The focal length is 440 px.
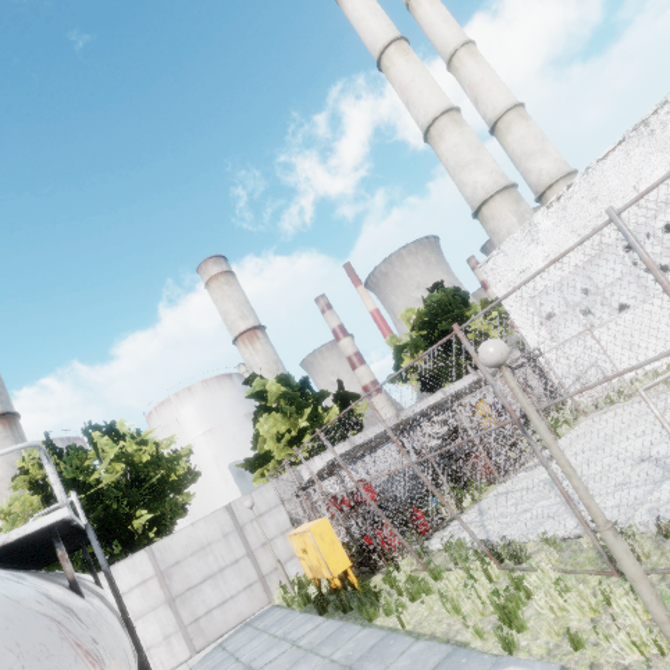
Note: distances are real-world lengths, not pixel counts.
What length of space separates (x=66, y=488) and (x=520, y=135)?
1335 inches

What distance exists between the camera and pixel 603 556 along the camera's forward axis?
19.1 feet

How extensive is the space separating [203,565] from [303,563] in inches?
193

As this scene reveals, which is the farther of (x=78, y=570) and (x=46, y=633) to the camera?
(x=78, y=570)

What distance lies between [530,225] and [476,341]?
26.9 ft

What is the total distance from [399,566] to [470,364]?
691 inches

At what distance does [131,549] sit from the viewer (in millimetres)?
16660

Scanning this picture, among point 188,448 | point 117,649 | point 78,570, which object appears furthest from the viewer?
point 188,448

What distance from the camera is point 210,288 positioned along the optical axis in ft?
241

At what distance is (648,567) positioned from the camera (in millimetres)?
5603

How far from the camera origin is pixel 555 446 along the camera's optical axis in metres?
4.48

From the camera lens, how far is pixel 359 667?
697cm

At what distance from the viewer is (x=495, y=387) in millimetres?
6452

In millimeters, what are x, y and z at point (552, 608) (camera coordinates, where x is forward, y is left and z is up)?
(5602, -2864, -3627)

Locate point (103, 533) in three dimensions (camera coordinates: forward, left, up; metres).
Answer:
(15.19, 8.28, -7.14)

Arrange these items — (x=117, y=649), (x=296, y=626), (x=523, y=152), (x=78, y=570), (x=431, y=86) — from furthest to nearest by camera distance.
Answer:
(x=523, y=152) > (x=431, y=86) > (x=78, y=570) > (x=296, y=626) > (x=117, y=649)

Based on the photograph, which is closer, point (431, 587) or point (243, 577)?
point (431, 587)

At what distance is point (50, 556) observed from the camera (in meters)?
6.47

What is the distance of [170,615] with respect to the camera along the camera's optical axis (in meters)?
13.5

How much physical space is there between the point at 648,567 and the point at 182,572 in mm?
13481

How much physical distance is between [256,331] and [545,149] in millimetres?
49287

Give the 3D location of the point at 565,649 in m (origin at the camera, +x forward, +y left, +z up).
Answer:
(4.88, -2.66, -3.67)

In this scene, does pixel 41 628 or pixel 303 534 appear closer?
pixel 41 628
